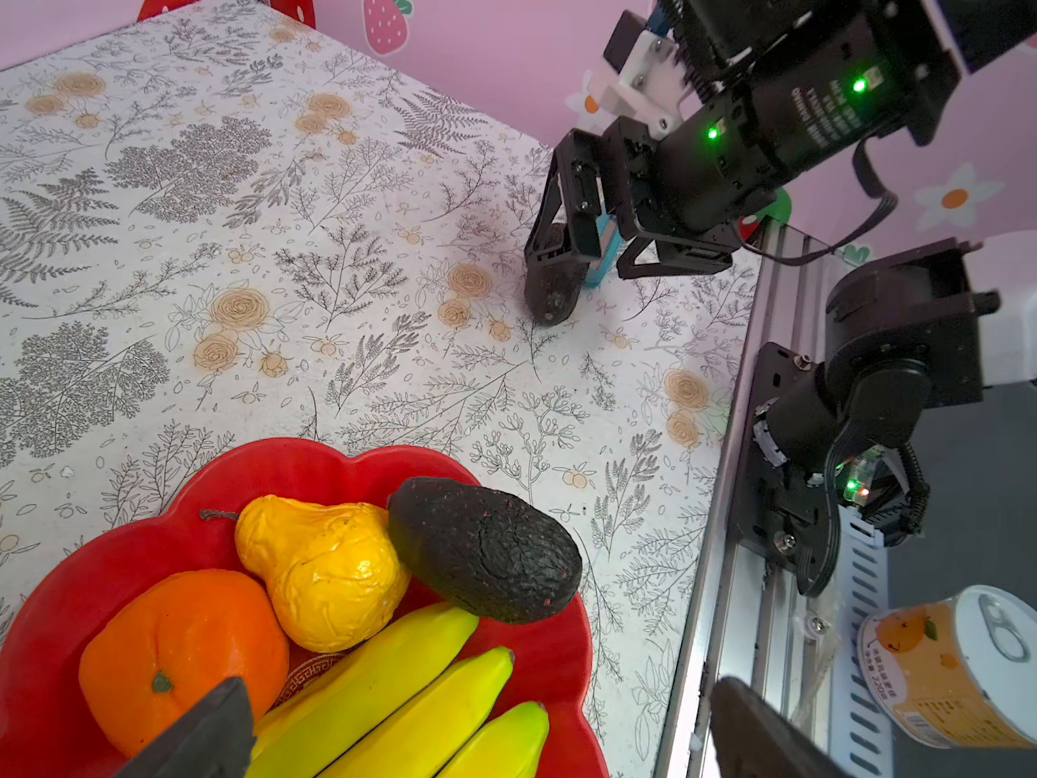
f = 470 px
The camera sees the fruit bowl at a depth of 18 centimetres.
Measured in 3D, the distance from the bumpy yellow fruit at pixel (x=320, y=553) to the fruit bowl at pixel (x=49, y=758) is 12 centimetres.
In reality, the bumpy yellow fruit at pixel (x=320, y=553) is 6 centimetres wide.
The camera sees the bumpy yellow fruit at pixel (x=320, y=553) at a depth of 20 centimetres.
